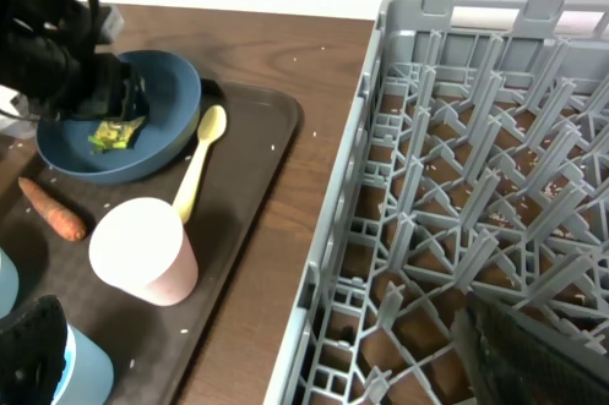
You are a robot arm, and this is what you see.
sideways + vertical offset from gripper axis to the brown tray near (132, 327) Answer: 0.110 m to the left, 0.197 m down.
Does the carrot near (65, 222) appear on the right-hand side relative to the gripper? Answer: Nope.
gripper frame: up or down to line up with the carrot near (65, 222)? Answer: Down.
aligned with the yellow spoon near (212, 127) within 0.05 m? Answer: Nope.
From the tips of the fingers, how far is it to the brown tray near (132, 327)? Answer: 0.301 m.
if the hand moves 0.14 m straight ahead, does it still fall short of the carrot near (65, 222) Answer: Yep.
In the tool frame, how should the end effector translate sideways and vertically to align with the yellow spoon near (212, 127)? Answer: 0.051 m to the left, 0.065 m down.
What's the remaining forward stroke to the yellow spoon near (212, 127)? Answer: 0.384 m.
